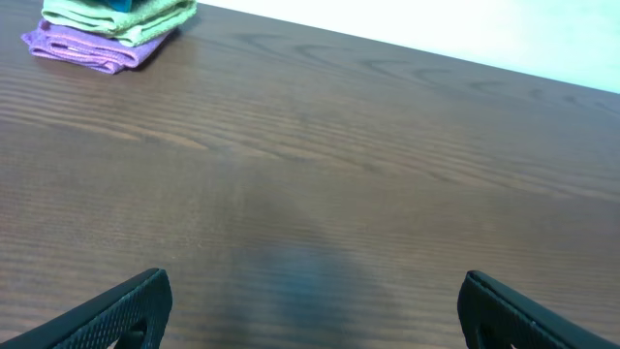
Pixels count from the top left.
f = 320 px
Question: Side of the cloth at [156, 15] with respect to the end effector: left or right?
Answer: Left.

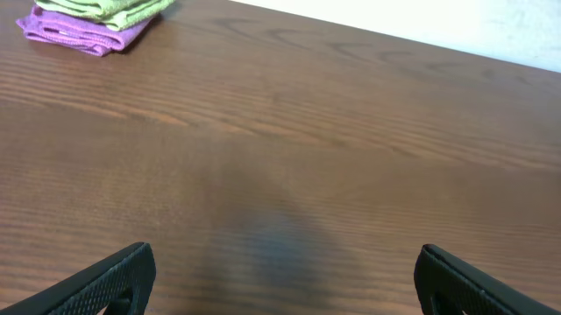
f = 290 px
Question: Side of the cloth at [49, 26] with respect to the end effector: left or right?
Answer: Left.

